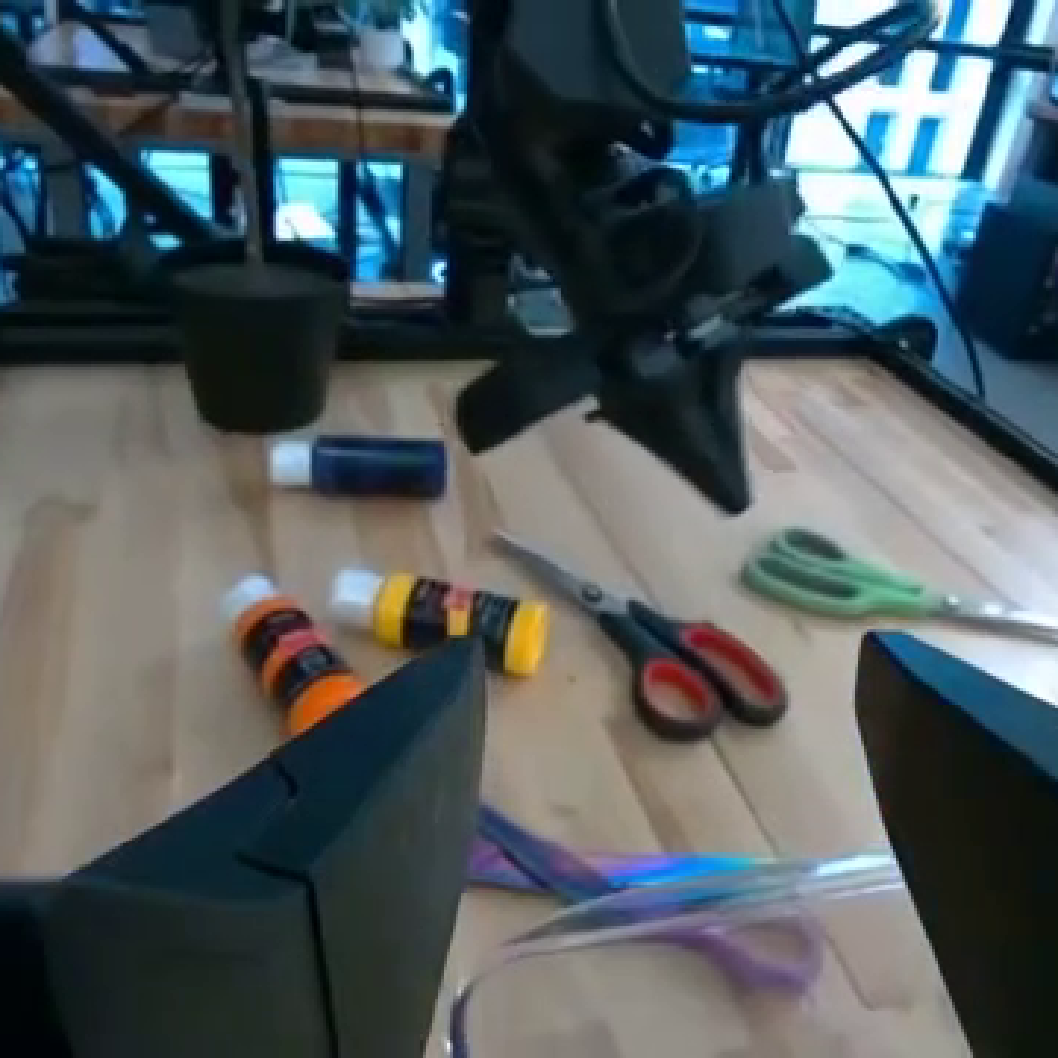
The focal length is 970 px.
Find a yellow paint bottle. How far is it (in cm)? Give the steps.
Pixel: (409, 606)
Endpoints: (333, 596), (546, 643)
Span in the image = sqrt((546 - 333)^2 + (643 - 596)^2) = 218 px
Physical span ≈ 10.4 cm
Distance = focal length * physical span / span in the image = 970 * 10.4 / 218 = 46.3 cm
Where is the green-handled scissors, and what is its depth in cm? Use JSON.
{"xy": [800, 571], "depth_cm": 54.3}
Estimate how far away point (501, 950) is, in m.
0.327
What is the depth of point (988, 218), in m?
3.514
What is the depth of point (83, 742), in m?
0.379
